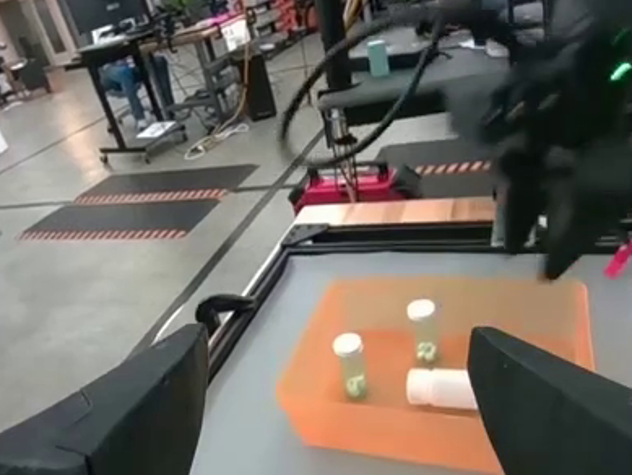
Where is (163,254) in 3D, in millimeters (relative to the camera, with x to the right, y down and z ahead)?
(-823, 93, 2799)

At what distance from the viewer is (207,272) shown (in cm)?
253.5

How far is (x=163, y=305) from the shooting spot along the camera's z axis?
236.0 cm

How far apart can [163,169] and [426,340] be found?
377.3 centimetres

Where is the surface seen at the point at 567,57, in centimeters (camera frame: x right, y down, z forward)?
(14.0, -10.0, 30.2)

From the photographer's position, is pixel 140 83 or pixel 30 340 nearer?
pixel 30 340

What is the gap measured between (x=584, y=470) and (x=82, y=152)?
17.767 ft

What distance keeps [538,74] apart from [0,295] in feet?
10.277

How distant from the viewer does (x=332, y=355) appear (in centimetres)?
53.9

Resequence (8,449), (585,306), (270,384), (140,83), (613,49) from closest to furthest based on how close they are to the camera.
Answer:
(8,449) → (613,49) → (585,306) → (270,384) → (140,83)

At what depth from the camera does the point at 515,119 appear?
0.309m

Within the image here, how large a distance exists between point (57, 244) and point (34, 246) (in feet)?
0.598

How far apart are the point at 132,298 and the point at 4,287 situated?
97.3 cm

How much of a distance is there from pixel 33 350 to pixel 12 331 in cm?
27.7

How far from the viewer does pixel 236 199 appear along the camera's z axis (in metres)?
3.214

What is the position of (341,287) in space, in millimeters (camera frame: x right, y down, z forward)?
(28, 54, 575)

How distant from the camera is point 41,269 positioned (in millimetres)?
2966

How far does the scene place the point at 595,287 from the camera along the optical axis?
572 mm

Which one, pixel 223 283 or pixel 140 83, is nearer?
pixel 223 283

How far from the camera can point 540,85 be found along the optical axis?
0.300 m

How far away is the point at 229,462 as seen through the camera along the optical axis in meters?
0.470

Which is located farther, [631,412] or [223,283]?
[223,283]

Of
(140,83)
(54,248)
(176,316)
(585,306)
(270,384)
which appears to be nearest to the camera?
(585,306)
